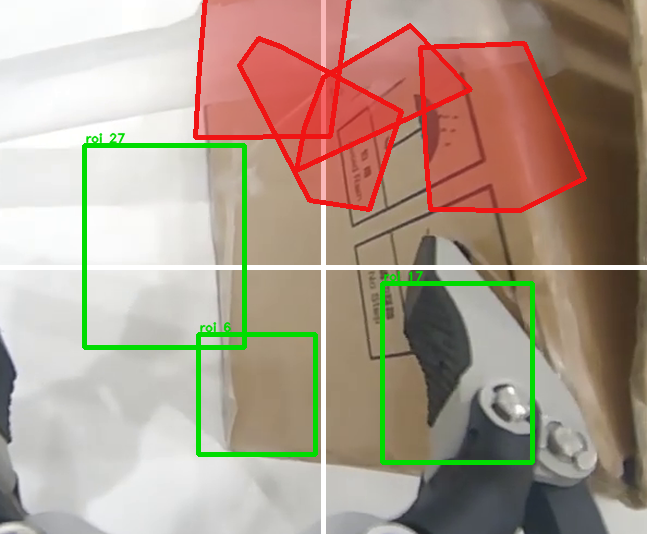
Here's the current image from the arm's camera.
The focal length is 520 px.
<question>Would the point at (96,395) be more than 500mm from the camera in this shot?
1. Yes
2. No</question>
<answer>2</answer>
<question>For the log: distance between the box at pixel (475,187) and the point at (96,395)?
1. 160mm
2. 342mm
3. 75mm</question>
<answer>1</answer>
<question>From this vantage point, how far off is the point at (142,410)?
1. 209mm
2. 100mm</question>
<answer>1</answer>
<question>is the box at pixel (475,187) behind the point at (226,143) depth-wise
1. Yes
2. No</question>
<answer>2</answer>
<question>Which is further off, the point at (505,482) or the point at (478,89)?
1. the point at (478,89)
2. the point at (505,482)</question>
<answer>1</answer>
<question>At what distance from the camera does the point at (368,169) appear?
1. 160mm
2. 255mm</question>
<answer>1</answer>
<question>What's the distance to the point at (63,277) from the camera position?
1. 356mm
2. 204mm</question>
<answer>2</answer>
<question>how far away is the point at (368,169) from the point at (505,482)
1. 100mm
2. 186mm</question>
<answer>1</answer>
